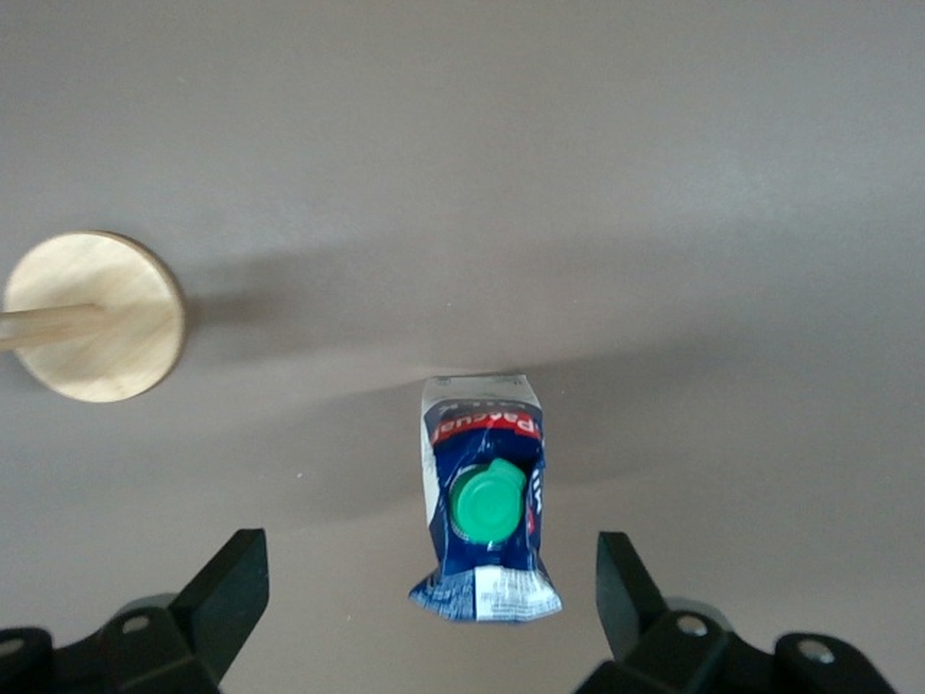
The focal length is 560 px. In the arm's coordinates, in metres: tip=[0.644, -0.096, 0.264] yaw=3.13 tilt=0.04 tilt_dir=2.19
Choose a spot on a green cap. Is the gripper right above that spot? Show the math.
Green cap: pixel (486, 495)
Where the gripper would land: (439, 476)
Offset right in the image ≈ 0.020 m
Offset up in the image ≈ -0.006 m
Image right, in the arm's axes = (cos(yaw), sin(yaw)) = (cos(3.13), sin(3.13)) = (-1.000, 0.012)
Image up, in the arm's axes = (-sin(yaw), cos(yaw)) = (-0.012, -1.000)
Move = offset right × image right + offset up × image up = 0.020 × (-1.000, 0.012) + (-0.006) × (-0.012, -1.000) = (-0.020, 0.006) m
Goal = tip + move = (0.644, -0.096) + (-0.020, 0.006) = (0.624, -0.090) m
Distance to move = √((-0.020)² + 0.006²) = 0.021 m
Lined up (within 0.02 m)? 0.021 ≥ 0.02, so no
